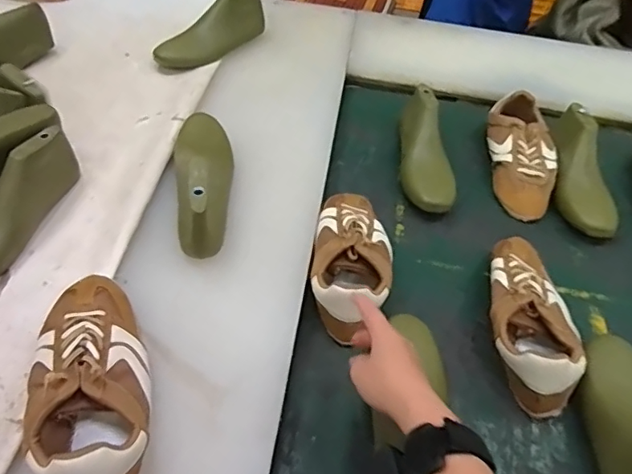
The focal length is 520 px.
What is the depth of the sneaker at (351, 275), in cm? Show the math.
Edges: (349, 193), (349, 345)
Real span across the view ≈ 20.3 cm
Apparent span = 345 - 193 = 152 px
Distance = focal length · real span / apparent span = 520 · 20.3 / 152 = 69.4 cm
